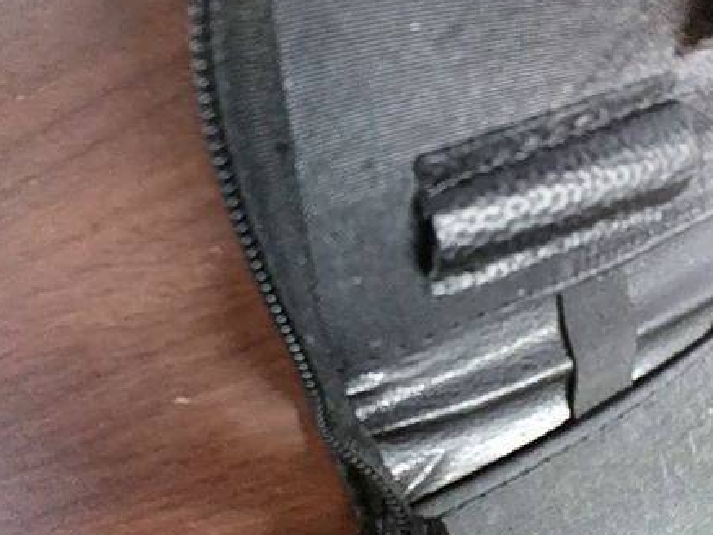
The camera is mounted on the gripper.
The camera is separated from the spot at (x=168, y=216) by 3.6 in.
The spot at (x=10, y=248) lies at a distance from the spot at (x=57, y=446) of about 1.4 in.
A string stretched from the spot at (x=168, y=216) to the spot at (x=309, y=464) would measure 2.1 in.
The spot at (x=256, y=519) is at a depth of 3.8 in.
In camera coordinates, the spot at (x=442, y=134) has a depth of 3.3 in.
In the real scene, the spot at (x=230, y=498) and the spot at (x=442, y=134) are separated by 3.0 in, point to point.
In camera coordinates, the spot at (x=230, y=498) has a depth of 3.8 in.
